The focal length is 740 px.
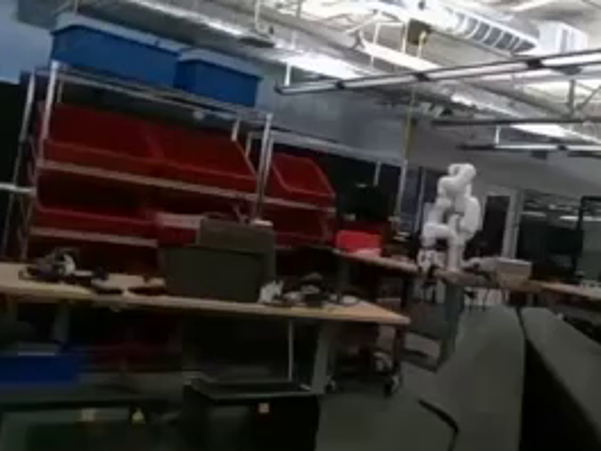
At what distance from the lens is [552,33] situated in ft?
16.481

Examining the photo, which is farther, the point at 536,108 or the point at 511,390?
the point at 536,108

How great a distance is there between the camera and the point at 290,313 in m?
3.295

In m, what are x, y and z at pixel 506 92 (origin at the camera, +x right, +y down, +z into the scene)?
(1.575, -1.021, 5.439)

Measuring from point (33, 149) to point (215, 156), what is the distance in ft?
2.656

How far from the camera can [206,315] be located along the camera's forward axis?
3277 millimetres

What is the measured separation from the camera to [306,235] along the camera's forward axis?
4.458 metres

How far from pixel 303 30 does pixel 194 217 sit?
2.161 meters

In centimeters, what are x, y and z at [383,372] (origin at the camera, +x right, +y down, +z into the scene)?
(53.0, 91.4, 460.2)

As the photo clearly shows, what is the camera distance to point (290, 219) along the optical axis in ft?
14.729

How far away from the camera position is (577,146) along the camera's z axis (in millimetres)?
5338

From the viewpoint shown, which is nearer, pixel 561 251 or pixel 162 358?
pixel 162 358

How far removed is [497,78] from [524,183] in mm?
830

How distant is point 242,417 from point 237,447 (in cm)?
9.9

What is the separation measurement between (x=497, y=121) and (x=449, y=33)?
0.851 meters

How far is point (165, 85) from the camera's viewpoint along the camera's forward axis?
3.738 meters

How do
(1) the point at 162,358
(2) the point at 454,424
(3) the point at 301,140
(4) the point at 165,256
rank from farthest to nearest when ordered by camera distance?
1. (3) the point at 301,140
2. (1) the point at 162,358
3. (4) the point at 165,256
4. (2) the point at 454,424

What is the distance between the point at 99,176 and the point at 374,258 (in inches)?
63.46

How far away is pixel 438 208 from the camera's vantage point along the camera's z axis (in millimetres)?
3956

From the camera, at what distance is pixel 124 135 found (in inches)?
145.19

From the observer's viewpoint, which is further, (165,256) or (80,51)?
(80,51)

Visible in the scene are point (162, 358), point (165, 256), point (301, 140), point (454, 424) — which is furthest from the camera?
point (301, 140)

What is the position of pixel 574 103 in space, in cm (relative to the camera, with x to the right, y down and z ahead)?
(209.2, -93.3, 534.5)
